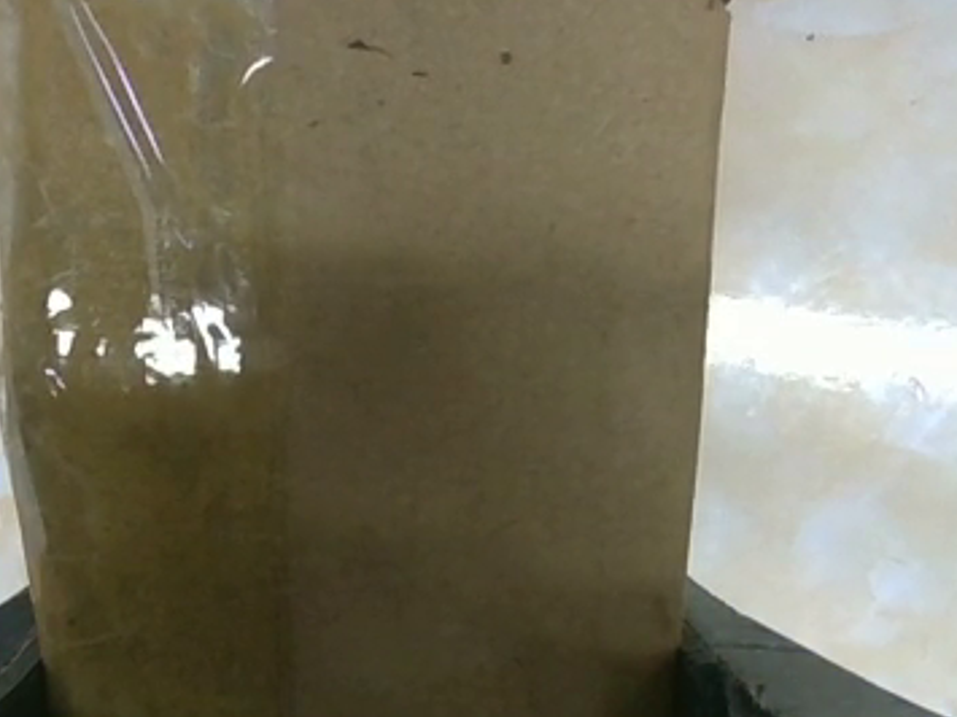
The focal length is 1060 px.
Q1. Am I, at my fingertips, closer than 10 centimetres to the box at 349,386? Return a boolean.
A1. true

